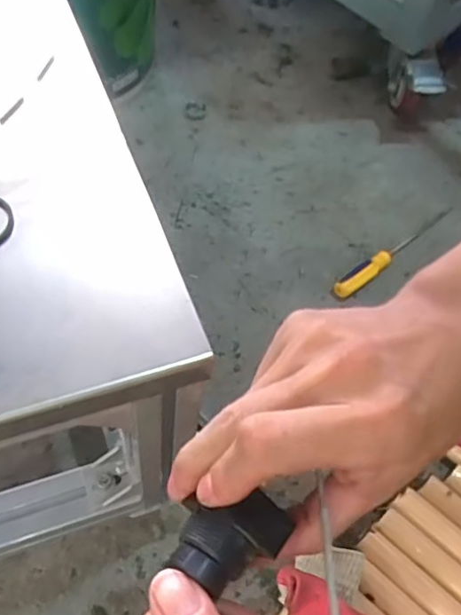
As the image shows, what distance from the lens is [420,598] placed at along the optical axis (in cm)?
52.5

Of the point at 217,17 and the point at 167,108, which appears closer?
the point at 167,108

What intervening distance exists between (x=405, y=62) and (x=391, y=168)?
0.14 metres

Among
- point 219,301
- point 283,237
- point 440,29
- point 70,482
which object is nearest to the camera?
point 70,482

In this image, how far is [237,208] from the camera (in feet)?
2.67

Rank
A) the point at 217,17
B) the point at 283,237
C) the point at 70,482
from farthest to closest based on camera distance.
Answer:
1. the point at 217,17
2. the point at 283,237
3. the point at 70,482

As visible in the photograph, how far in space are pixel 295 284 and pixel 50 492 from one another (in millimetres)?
413

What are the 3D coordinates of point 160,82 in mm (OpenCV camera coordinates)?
(-108, -332, 928)

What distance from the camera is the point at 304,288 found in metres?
0.75

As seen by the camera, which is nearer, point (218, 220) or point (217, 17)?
point (218, 220)

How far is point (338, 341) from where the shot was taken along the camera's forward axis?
0.21 meters

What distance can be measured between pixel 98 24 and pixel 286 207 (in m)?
0.33

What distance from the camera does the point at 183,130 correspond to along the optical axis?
34.74 inches

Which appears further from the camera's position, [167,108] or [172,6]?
[172,6]

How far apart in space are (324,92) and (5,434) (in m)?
0.82

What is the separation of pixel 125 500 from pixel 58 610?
17.2 cm

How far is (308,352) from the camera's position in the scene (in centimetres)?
21.5

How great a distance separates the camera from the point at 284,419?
192 mm

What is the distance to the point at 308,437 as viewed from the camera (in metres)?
0.19

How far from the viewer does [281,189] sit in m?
0.84

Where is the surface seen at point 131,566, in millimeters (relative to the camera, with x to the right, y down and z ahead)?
(-95, 248, 550)

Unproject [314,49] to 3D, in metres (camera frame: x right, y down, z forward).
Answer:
(0.129, -0.403, 1.000)
